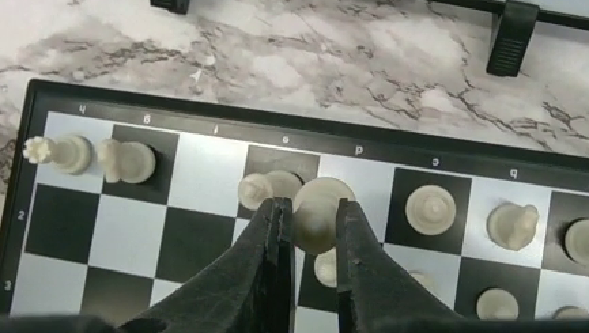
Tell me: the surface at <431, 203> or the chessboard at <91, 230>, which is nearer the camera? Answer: The surface at <431, 203>, it seems.
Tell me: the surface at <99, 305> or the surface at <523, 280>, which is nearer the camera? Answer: The nearer one is the surface at <523, 280>.
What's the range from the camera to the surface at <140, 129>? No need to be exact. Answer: The depth is 267 mm.
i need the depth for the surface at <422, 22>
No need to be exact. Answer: I'd estimate 261 mm.
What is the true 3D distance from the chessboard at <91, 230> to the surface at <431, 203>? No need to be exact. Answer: Somewhere around 149 mm.
